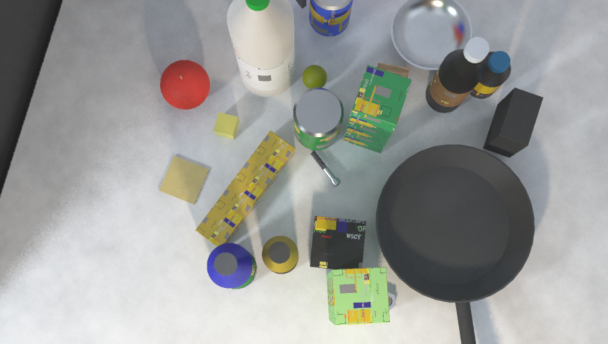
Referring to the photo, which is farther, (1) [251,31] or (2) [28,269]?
(2) [28,269]

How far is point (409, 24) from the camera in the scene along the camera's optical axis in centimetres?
121.0

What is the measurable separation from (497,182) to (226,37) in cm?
49.2

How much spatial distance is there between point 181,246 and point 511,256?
507 mm

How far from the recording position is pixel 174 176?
45.98 inches

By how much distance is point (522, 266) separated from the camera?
1.107 meters

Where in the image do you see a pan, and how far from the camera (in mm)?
[455,226], 1157 mm

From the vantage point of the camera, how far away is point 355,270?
93.3cm

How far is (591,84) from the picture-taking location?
120.0cm

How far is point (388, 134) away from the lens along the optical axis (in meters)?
1.043

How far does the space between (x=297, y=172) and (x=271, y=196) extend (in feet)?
0.184

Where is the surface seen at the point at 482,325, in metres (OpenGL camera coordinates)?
(0.273, -0.234, -1.137)

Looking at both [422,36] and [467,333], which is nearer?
[467,333]

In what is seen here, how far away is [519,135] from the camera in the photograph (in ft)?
3.556

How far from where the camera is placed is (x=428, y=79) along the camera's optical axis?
3.937 ft

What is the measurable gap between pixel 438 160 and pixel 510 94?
0.485 feet

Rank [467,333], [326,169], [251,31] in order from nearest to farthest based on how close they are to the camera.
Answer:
1. [251,31]
2. [467,333]
3. [326,169]

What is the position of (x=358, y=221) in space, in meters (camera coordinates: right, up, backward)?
(0.084, -0.076, -1.134)
